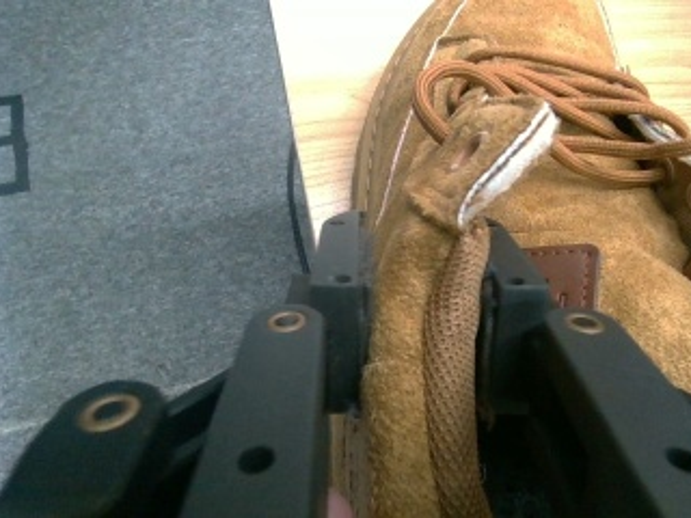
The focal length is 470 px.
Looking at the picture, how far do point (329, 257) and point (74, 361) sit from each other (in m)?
0.833

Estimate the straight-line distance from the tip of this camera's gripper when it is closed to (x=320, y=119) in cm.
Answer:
14.7

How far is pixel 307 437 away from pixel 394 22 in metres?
0.252

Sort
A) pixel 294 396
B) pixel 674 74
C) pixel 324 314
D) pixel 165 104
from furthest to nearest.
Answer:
pixel 165 104, pixel 674 74, pixel 324 314, pixel 294 396

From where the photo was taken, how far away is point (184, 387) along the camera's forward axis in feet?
2.579

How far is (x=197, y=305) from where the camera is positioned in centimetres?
82.3

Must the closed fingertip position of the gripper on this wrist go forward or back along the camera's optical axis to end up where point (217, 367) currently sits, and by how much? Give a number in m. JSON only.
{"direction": "forward", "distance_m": 0.688}

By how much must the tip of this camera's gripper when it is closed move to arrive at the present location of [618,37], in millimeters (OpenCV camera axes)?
(145, -134, 156)

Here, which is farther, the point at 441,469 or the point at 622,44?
the point at 622,44

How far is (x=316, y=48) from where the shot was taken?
24.7 centimetres

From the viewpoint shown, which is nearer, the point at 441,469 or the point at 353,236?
the point at 441,469

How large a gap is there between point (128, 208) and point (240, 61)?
368 millimetres

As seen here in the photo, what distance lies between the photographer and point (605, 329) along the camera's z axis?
0.229 ft

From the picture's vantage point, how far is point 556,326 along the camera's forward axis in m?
0.071

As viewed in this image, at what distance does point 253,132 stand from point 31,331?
0.506 m

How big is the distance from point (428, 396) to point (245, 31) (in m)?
1.049

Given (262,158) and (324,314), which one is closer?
(324,314)

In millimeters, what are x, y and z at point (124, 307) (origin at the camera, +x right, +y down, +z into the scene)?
(-369, 81, 813)

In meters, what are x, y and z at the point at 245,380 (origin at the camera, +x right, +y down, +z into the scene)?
(-0.013, 0.017, 0.065)

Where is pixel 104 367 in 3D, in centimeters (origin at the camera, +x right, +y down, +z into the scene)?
(-38.8, 17.7, 78.6)

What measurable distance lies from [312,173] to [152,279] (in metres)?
0.682

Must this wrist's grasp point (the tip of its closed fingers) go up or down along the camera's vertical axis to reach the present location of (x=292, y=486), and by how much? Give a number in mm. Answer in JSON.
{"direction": "down", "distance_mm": 22}

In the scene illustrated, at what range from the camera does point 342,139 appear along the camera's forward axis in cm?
23.1

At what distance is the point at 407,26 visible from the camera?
25.5 cm

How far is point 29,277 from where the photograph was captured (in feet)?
2.670

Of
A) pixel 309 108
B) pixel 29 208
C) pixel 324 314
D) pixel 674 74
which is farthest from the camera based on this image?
pixel 29 208

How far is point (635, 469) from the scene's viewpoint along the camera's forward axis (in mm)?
47
